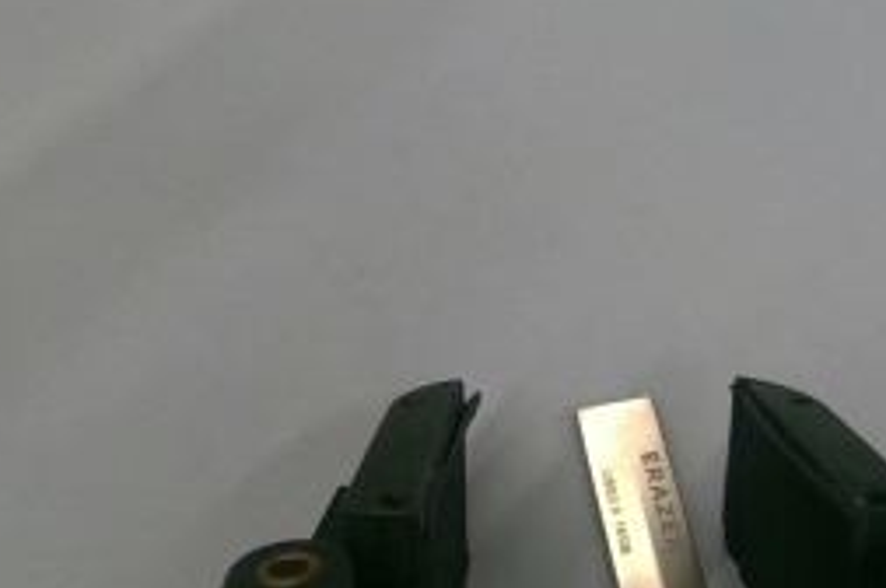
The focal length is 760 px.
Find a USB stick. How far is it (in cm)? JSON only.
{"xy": [642, 523], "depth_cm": 11.1}
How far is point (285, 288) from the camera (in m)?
0.126
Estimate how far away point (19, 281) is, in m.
0.125
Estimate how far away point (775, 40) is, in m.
0.148
